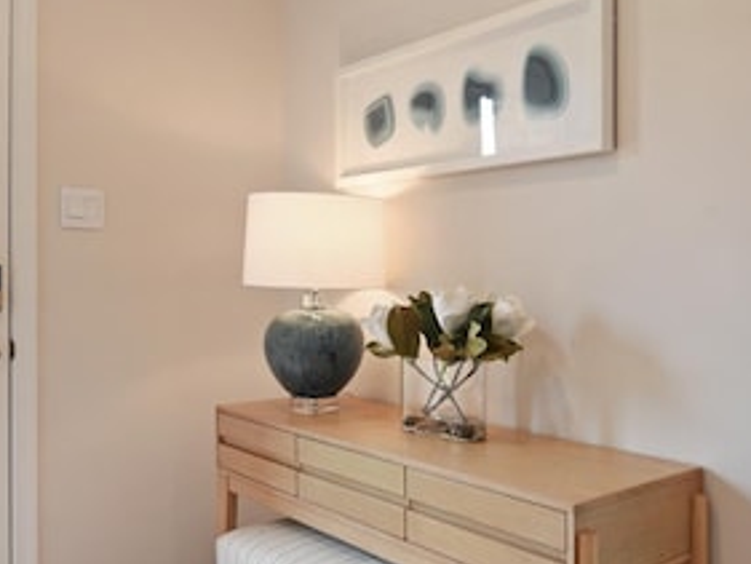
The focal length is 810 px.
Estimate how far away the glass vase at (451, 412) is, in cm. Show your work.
Opposite edges: (400, 401), (487, 401)
True size: about 22.3 cm
Apparent size = 487 - 400 = 87 px
Depth = focal length * true size / apparent size = 810 * 22.3 / 87 = 207.6 cm
